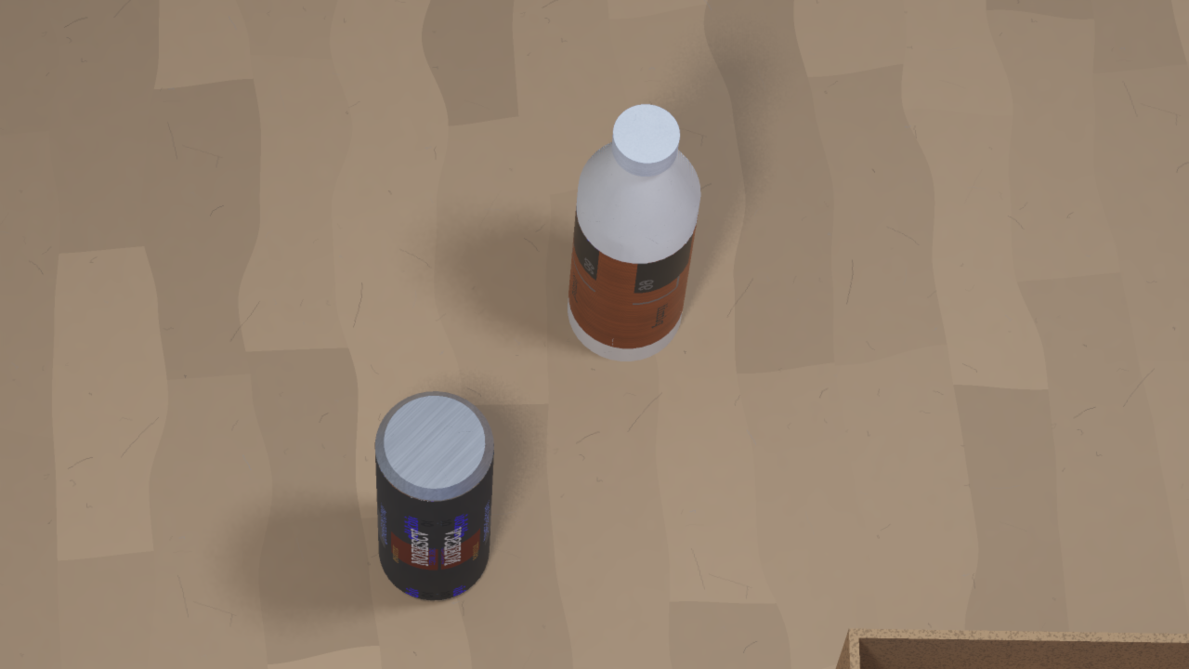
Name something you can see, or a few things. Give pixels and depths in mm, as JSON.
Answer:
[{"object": "bottle", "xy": [633, 238], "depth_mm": 1536}]

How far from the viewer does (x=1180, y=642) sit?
1524 millimetres

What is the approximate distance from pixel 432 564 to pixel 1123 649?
32.0 centimetres

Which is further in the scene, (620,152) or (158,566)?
(158,566)

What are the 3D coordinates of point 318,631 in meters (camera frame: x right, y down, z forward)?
(-0.131, 0.141, 1.587)

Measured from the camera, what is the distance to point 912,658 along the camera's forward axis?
154.3 cm

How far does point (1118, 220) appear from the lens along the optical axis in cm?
170.0

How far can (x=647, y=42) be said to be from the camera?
5.683 ft

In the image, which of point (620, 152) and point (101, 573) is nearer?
point (620, 152)

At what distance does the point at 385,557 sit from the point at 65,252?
23.8cm

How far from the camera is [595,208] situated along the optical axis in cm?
153.7

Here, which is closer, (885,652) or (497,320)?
(885,652)

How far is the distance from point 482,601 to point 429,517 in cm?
11.3

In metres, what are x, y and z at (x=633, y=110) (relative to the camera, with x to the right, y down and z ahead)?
(0.017, -0.101, 1.506)

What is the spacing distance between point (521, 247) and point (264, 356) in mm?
141

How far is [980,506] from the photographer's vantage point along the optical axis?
1630mm

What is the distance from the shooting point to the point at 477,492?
4.896ft

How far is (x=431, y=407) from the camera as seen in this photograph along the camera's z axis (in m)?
1.493
